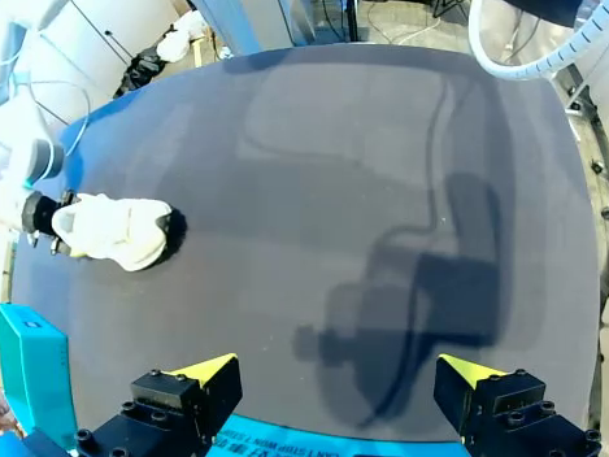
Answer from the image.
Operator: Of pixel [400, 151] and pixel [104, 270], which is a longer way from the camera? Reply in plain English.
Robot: Pixel [104, 270] lies farther out.
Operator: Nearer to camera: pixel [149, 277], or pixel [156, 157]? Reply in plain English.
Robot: Pixel [149, 277], I think.
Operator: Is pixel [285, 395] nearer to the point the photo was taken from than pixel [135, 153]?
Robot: Yep
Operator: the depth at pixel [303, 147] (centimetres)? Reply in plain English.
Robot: It's roughly 38.8 cm from the lens.
